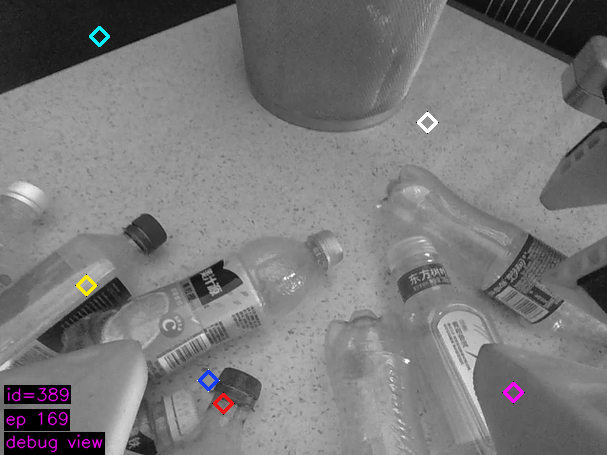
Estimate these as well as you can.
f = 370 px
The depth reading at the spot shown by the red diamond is 23 cm.
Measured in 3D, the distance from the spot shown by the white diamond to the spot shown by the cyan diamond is 43 cm.
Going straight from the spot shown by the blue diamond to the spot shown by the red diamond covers 5 cm.
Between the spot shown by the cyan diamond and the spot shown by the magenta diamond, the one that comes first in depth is the spot shown by the magenta diamond.
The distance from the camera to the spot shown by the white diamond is 45 cm.
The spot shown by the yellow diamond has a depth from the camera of 26 cm.
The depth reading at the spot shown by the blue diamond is 28 cm.
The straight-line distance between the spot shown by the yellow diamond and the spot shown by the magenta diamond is 27 cm.
